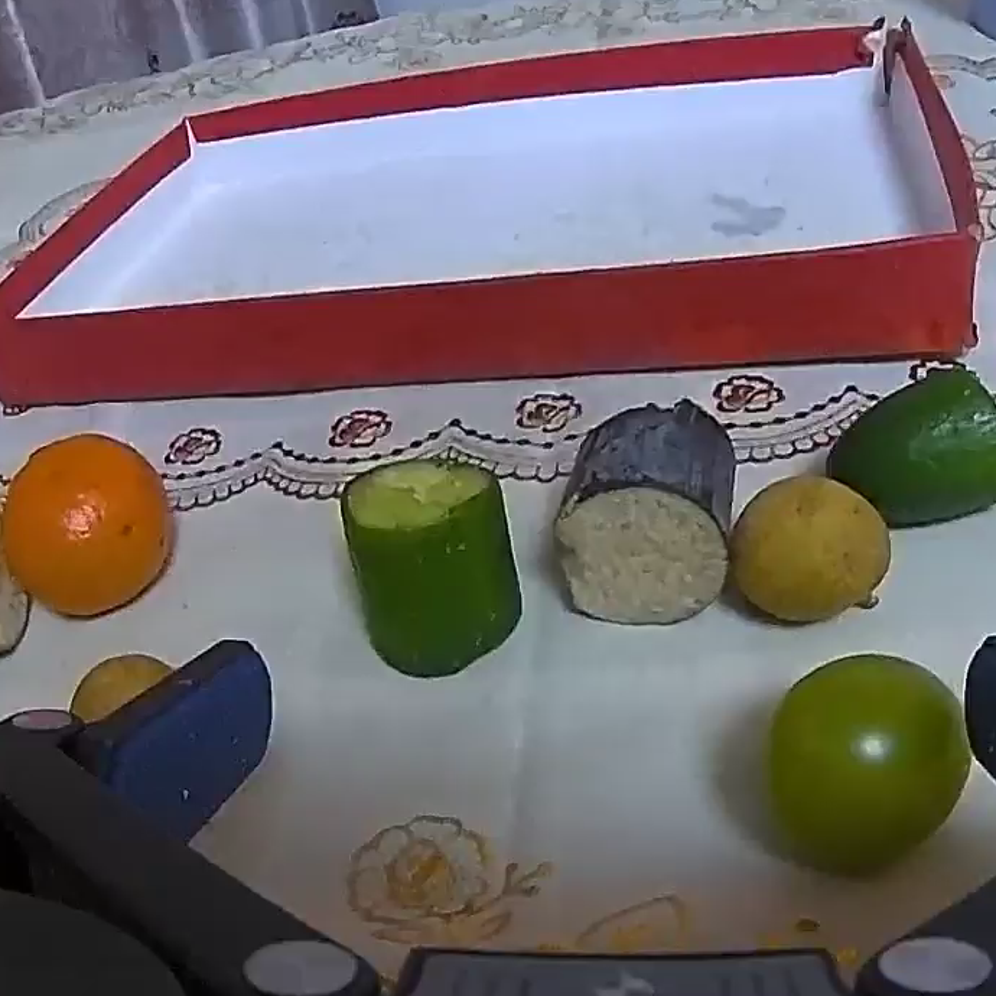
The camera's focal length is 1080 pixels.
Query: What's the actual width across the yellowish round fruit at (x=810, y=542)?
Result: ~30 millimeters.
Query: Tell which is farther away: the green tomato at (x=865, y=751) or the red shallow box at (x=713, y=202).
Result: The red shallow box.
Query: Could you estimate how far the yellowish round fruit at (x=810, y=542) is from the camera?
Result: ~196 millimeters.
